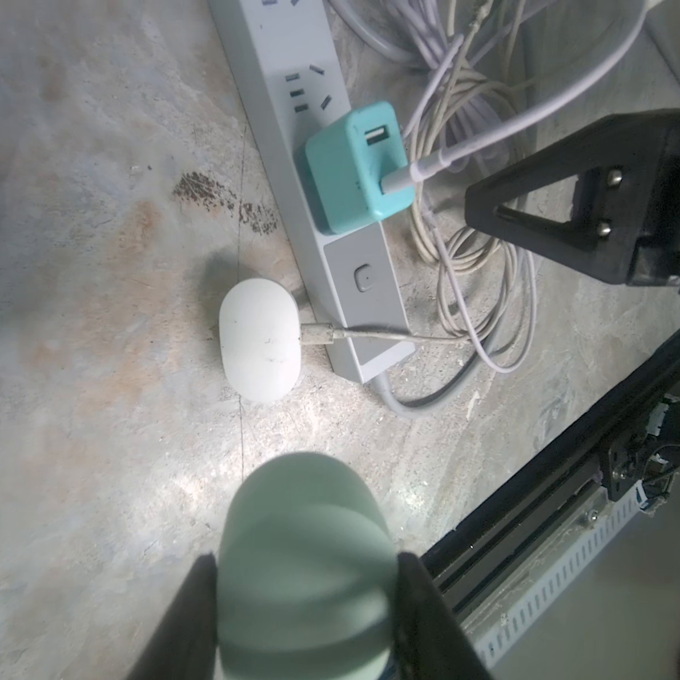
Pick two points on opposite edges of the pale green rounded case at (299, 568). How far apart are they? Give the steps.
Real span ≈ 3.8 cm
Opposite edges: (217, 568), (397, 568)
Span in pixels = 397 − 217 = 180 px
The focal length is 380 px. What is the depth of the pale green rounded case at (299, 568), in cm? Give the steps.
Depth = focal length × real span / span in pixels = 380 × 3.8 / 180 = 8.0 cm
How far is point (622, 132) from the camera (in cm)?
17.3
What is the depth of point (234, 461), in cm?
22.4
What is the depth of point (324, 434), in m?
0.249
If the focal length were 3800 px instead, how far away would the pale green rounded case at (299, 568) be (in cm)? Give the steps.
Depth = focal length × real span / span in pixels = 3800 × 3.8 / 180 = 80.2 cm
